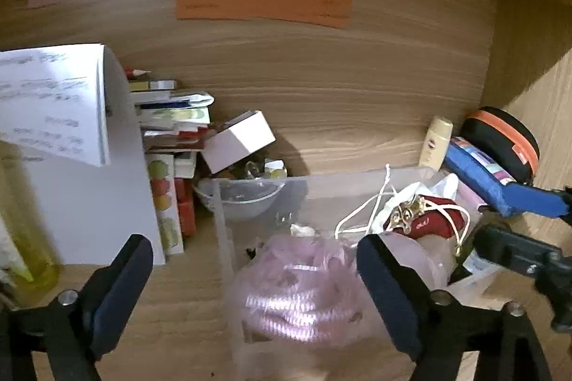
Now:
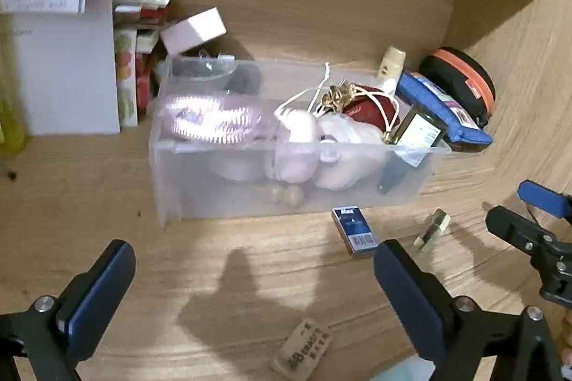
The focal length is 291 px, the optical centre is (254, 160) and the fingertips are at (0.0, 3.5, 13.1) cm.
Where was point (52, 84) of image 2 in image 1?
[79, 217]
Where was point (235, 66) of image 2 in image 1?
[288, 180]
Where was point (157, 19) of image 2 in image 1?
[195, 138]
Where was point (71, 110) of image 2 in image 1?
[105, 240]
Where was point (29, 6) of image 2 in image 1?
[34, 143]
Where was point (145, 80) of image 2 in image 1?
[188, 203]
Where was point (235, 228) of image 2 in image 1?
[316, 377]
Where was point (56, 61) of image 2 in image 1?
[80, 193]
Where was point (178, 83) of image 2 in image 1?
[227, 207]
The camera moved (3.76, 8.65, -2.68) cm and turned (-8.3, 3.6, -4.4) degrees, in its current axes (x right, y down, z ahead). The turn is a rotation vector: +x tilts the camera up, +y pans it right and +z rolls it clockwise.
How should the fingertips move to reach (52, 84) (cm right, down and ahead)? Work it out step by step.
Match in image 1: (79, 217)
Lens distortion: too large to triangulate
Depth by eye ≈ 24.4 cm
Right of the camera ≈ -21.3 cm
Down from the camera ≈ -7.9 cm
From the fingertips = (right, down, depth) − fingertips = (-21.3, -7.9, 24.4) − (0.0, 3.5, 13.1) = (-21.3, -11.4, 11.3) cm
Between the fingers? no
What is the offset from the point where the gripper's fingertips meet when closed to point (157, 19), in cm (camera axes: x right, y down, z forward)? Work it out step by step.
Match in image 1: (195, 138)
Lens distortion: too large to triangulate
Depth by eye ≈ 25.7 cm
Right of the camera ≈ -9.9 cm
Down from the camera ≈ -14.2 cm
From the fingertips = (right, down, depth) − fingertips = (-9.9, -14.2, 25.7) − (0.0, 3.5, 13.1) = (-9.9, -17.7, 12.6) cm
Between the fingers? no
